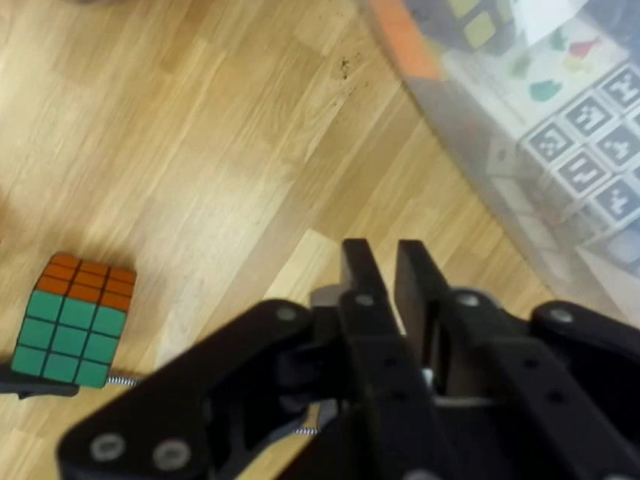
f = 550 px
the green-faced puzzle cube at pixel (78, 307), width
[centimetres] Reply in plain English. In reality, the green-faced puzzle cube at pixel (78, 307) is 5.4 cm wide.
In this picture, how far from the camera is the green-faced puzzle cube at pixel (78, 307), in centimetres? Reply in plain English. Measured from the camera, the green-faced puzzle cube at pixel (78, 307) is 32.1 cm away.
